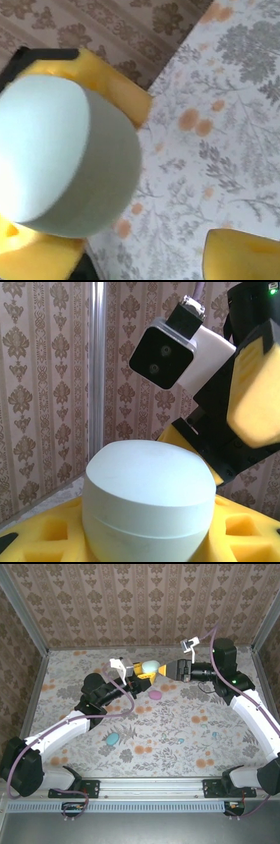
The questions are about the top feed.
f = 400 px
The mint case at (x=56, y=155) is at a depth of 0.100 m.
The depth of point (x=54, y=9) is 0.704 m.
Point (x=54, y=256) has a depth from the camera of 0.118 m.
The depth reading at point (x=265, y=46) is 0.608 m.
